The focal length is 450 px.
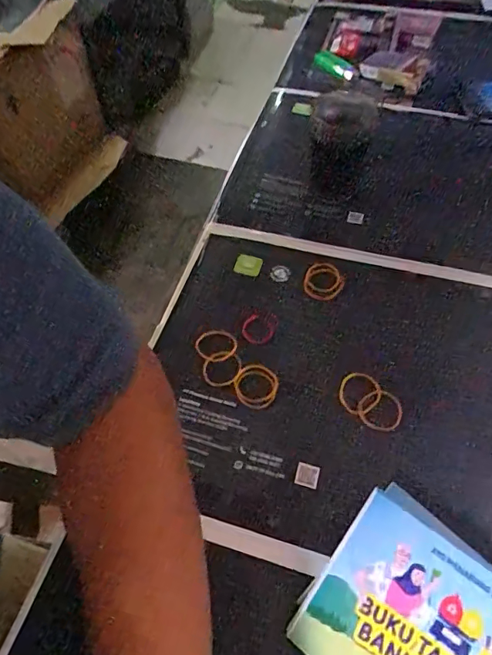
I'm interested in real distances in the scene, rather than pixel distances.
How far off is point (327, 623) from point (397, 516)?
3.12 inches

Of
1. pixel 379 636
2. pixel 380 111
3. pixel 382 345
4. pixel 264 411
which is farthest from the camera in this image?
pixel 380 111

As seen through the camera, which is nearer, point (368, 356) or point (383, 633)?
point (383, 633)

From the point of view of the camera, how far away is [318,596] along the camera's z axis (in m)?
0.28

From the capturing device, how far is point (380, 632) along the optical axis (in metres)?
0.27

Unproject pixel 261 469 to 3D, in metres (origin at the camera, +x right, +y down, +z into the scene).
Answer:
(0.012, 0.107, 0.335)

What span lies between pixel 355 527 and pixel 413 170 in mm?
546

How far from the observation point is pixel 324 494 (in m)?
0.33

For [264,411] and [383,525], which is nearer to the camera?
[383,525]

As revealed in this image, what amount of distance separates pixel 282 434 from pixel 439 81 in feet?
2.30

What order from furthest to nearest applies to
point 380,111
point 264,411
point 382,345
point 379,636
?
point 380,111
point 382,345
point 264,411
point 379,636

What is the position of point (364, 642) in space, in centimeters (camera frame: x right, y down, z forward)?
(7.2, 19.0, 27.0)

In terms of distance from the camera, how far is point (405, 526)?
11.57 inches

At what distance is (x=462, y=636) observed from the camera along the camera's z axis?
0.27 meters

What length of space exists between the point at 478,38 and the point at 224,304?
0.64 meters

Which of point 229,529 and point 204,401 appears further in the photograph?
point 204,401

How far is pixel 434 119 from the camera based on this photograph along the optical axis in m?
0.57

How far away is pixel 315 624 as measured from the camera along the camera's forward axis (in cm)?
27.6

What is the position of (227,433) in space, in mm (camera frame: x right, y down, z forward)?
(-14, 84, 352)

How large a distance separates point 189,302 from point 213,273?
0.04 meters

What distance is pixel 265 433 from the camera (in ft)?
1.15

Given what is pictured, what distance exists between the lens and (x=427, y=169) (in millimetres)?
651

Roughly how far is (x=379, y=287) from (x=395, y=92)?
36.8 cm
